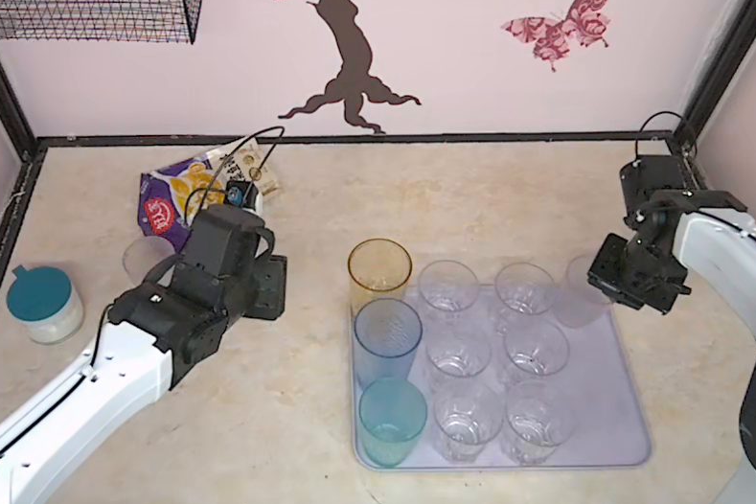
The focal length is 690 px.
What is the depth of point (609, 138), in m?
1.27
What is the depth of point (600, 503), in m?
0.84
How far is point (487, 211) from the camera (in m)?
1.14
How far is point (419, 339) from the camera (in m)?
0.83
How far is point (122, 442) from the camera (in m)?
0.90
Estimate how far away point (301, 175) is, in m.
1.19
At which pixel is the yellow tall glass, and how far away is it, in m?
(382, 269), 0.905 m
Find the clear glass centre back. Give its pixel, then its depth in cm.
(539, 424), 89.3 cm
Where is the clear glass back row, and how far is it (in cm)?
(529, 356), 95.6 cm
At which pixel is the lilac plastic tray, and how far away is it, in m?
(491, 376), 0.949 m
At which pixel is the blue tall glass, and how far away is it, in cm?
(380, 350), 81.7 cm
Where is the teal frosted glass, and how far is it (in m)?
(392, 413), 0.897 m
